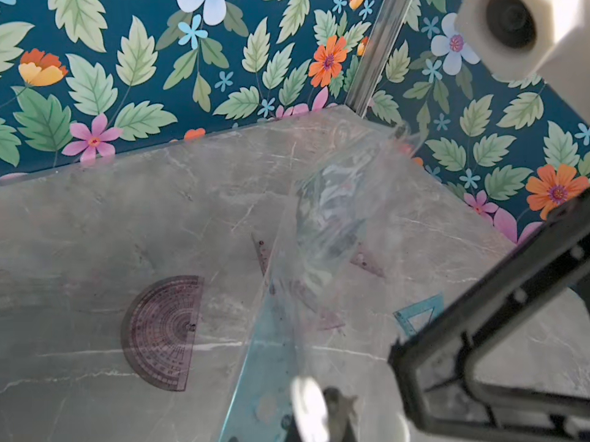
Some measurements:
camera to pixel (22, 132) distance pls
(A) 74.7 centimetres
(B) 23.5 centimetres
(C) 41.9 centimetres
(C) 41.9 centimetres
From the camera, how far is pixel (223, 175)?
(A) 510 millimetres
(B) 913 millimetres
(A) 510 millimetres
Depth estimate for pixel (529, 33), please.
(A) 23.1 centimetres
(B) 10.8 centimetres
(B) 10.8 centimetres
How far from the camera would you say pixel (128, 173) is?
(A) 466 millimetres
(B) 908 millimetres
(A) 466 millimetres
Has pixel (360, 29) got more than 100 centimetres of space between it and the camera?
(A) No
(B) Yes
(A) No
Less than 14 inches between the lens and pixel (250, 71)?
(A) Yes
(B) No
(B) No
